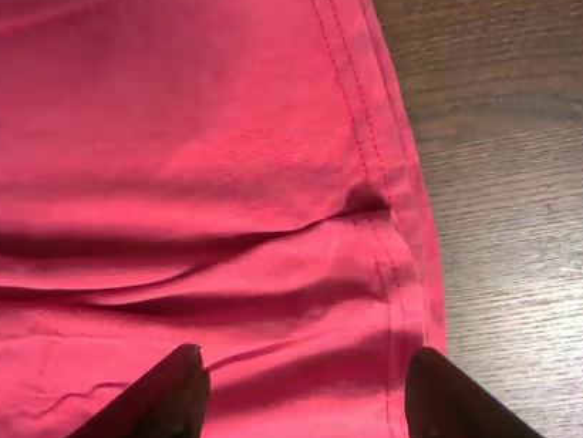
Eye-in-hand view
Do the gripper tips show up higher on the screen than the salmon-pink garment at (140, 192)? no
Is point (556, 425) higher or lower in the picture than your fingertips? lower
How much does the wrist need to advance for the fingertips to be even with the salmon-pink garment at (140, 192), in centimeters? 10.0cm
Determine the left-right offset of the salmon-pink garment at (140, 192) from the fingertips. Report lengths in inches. left 2.7in
